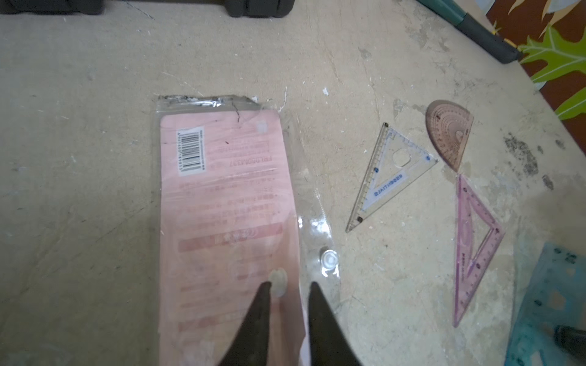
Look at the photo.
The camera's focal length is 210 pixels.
Relative to the gripper, is the snap button at (328,260) on the left?
No
Tell me whether the jaws would still fall short of the snap button at (328,260) once pushed 2 cm along their axis.
Yes
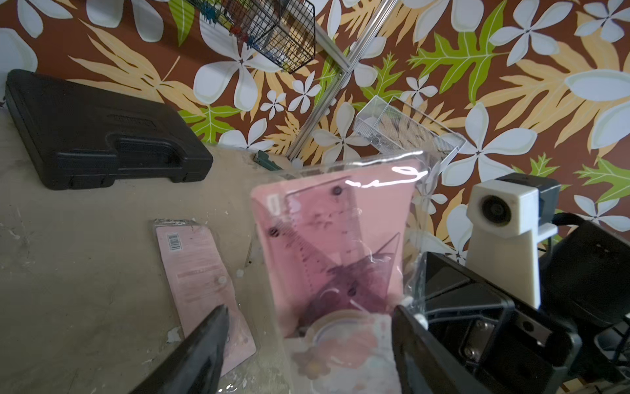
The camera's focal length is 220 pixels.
Tell me whether the jaws would still fall short of the dark pink ruler at (300,246) once pushed 3 cm along their axis.
No
